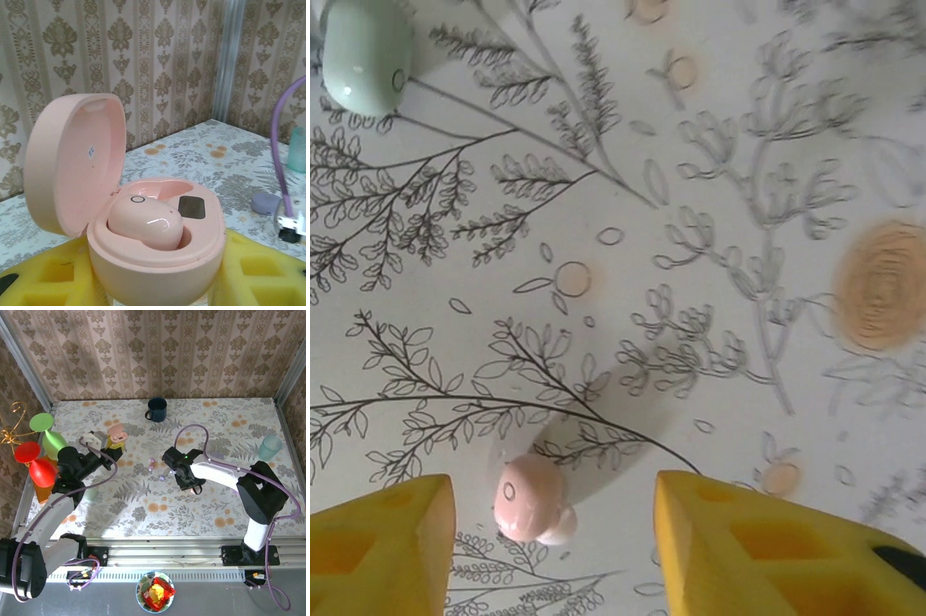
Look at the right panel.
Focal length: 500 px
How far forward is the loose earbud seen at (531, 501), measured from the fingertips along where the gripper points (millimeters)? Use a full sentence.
Projected onto the approach axis, the distance from the fingertips to the loose earbud seen at (531, 501) comes to 20mm.
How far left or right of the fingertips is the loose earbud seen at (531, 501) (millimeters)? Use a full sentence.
The horizontal offset in the image from the tool tip to the loose earbud seen at (531, 501) is 5mm to the left.
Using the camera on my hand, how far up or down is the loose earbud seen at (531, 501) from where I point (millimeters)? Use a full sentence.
For the arm to point straight at the loose earbud seen at (531, 501), its up/down shift in the gripper's own frame is 21mm down.
